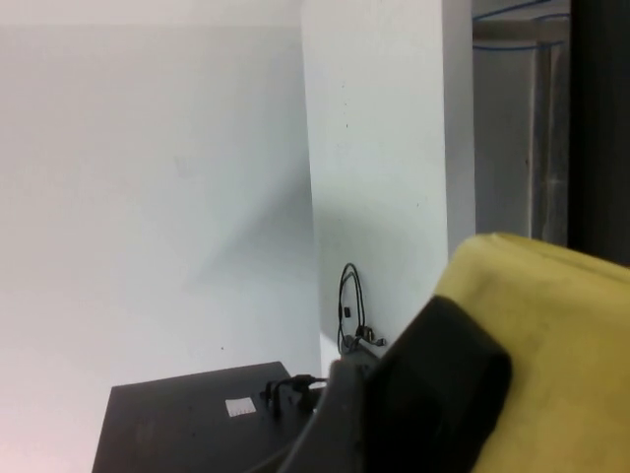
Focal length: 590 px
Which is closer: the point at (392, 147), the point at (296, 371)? the point at (392, 147)
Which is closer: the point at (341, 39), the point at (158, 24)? the point at (341, 39)
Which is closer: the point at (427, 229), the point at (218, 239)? the point at (427, 229)
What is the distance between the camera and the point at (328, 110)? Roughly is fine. 1.06 m
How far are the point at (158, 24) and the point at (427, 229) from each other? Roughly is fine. 0.84 m
